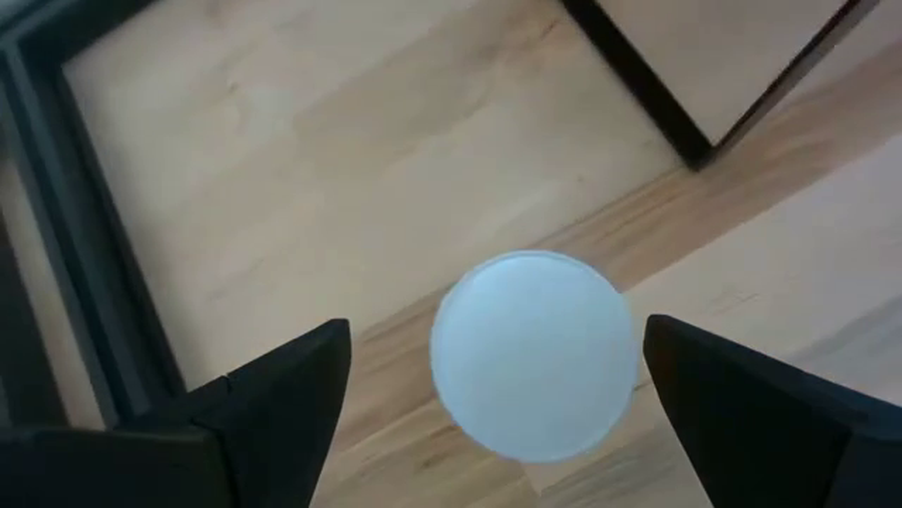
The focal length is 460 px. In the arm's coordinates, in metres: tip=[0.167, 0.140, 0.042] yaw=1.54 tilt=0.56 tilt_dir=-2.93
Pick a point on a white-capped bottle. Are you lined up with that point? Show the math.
White-capped bottle: pixel (532, 354)
Going straight down, the gripper lands at: (497, 338)
Error right in the picture ≈ 0.008 m
Error up in the picture ≈ -0.004 m
Picture right, in the arm's axes = (cos(yaw), sin(yaw)) = (cos(1.54), sin(1.54)) = (0.031, 1.000)
Picture up, in the arm's axes = (-sin(yaw), cos(yaw)) = (-1.000, 0.031)
Move = error right * picture right + error up * picture up = 0.008 * (0.031, 1.000) + (-0.004) * (-1.000, 0.031) = (0.004, 0.008) m
Target = tip + move = (0.167, 0.140) + (0.004, 0.008) = (0.171, 0.148) m
Length of the move = sqrt(0.004^2 + 0.008^2) = 0.009 m
Lined up (within 0.02 m)? 0.009 < 0.02, so yes
